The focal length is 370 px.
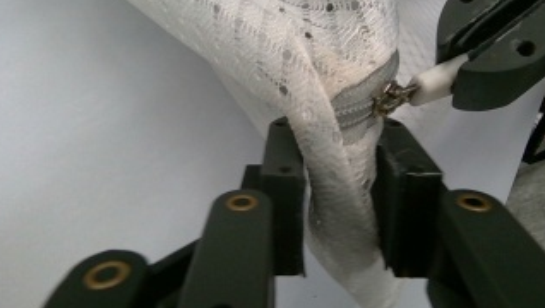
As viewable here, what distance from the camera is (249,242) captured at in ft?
0.201

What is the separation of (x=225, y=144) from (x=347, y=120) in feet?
0.268

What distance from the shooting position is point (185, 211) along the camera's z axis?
151 mm

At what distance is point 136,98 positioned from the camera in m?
0.157

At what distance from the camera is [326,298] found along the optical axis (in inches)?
6.23

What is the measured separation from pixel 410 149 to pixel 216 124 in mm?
99

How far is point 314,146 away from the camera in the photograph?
0.275ft

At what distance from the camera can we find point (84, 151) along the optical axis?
146mm

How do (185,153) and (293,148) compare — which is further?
(185,153)

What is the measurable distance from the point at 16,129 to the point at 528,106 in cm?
27.7

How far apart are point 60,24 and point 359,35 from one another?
0.407 feet

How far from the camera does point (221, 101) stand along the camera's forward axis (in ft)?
0.551

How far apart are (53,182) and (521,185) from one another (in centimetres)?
25.4

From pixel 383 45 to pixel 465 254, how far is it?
0.064 meters

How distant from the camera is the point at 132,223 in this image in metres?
0.144

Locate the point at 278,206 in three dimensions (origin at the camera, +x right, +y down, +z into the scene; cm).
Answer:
(0.1, 1.1, 7.6)

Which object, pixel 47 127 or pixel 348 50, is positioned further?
pixel 47 127

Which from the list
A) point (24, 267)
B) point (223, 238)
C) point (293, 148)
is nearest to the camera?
point (223, 238)

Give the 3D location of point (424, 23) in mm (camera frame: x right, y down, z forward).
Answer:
(93, -80, 219)

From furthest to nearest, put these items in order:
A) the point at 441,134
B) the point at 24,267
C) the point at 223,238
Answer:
the point at 441,134 > the point at 24,267 > the point at 223,238

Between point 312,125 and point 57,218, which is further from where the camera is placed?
point 57,218

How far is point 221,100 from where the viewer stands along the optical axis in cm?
16.8

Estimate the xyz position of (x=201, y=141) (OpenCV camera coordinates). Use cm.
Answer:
(-3.0, -0.6, 16.0)
